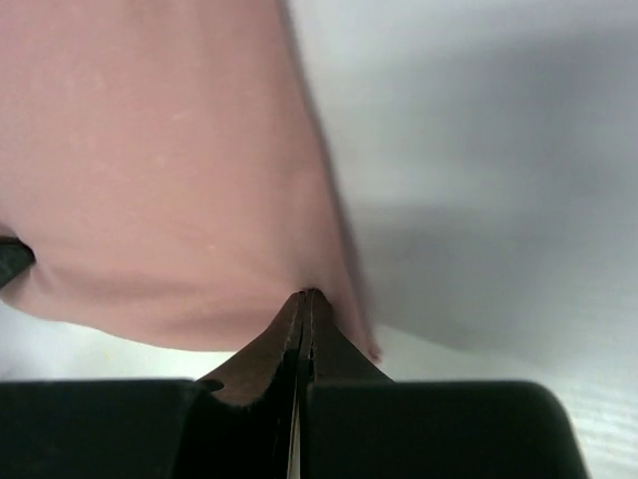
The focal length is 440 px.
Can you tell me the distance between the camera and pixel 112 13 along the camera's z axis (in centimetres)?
13.2

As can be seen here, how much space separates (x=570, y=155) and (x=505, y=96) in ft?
0.062

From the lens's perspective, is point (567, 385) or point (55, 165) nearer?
point (567, 385)

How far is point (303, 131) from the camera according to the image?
0.122m

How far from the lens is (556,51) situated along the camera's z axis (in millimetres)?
85

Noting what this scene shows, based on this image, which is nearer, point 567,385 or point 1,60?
point 567,385

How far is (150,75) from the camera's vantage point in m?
0.137

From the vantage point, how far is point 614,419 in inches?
4.66

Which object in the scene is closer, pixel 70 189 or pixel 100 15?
pixel 100 15

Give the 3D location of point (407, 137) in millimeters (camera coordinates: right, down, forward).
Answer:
(22, -25, 109)

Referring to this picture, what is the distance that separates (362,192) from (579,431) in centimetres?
9.4

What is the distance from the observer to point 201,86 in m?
0.130

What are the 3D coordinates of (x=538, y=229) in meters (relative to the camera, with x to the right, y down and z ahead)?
(0.052, -0.002, 0.104)

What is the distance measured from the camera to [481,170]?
0.104 metres

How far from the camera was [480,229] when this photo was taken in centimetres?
11.1

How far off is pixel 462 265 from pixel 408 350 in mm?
40

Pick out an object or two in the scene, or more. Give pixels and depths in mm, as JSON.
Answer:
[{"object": "cloth", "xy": [132, 141], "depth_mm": 158}]

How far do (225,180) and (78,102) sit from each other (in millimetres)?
67
